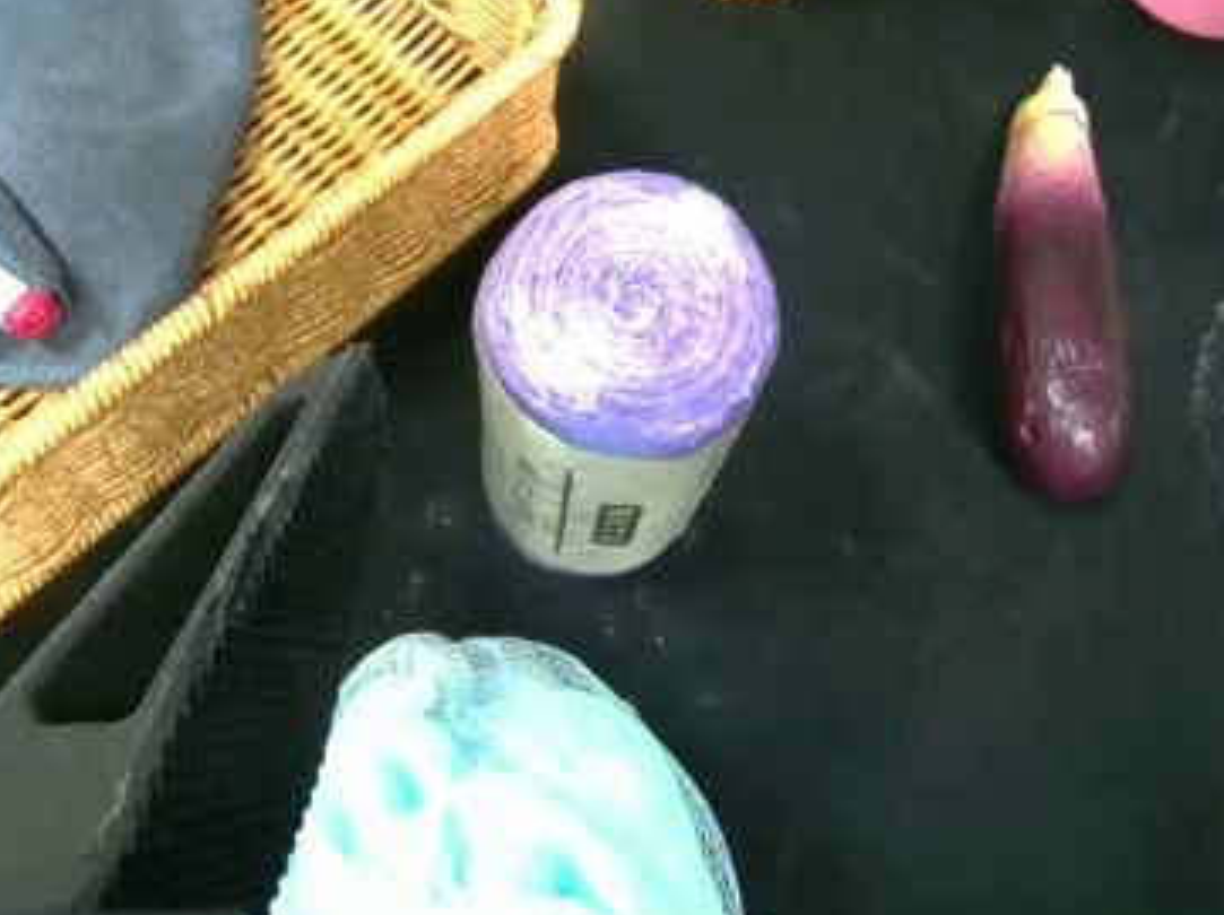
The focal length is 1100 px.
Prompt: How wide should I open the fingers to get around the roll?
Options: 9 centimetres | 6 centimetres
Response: 6 centimetres

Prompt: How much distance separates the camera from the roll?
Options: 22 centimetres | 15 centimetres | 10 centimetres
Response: 22 centimetres

